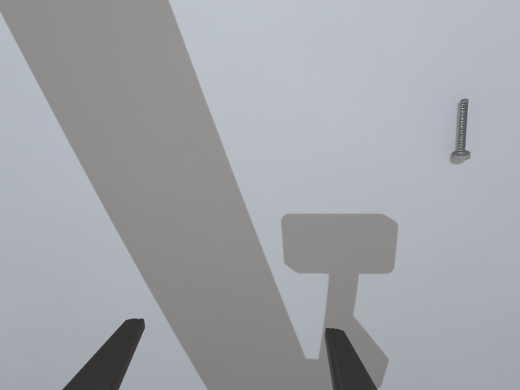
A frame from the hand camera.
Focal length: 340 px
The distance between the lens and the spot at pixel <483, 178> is 16.3 centimeters.
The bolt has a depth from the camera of 14.8 centimeters.
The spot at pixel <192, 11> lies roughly 12.2 centimeters from the fingertips.
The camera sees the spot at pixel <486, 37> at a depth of 13.4 centimeters.
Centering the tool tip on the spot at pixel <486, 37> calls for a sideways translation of 9.6 centimeters right.
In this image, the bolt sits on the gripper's right.
